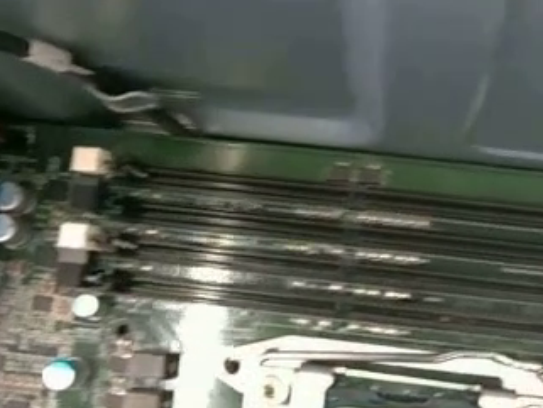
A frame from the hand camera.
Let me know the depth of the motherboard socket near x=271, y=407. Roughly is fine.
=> Its depth is about 0.18m.
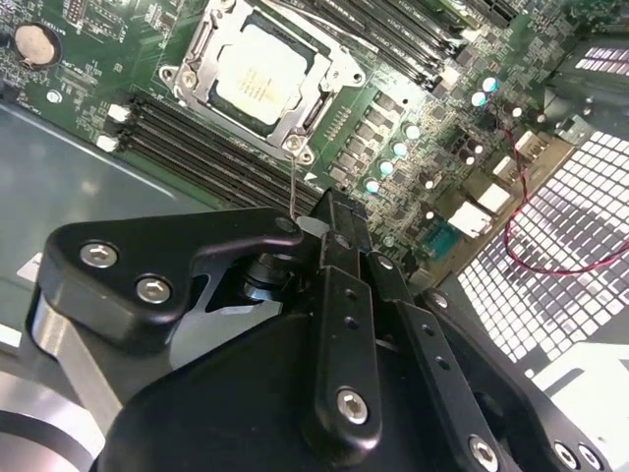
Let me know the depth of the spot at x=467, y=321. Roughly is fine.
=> Its depth is about 0.12m.
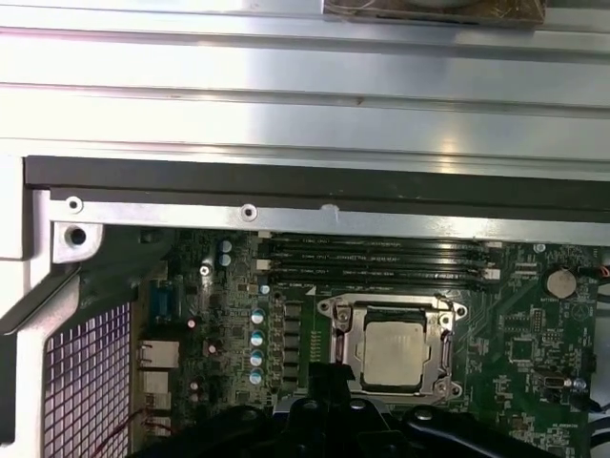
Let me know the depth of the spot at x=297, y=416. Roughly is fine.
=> Its depth is about 0.11m.
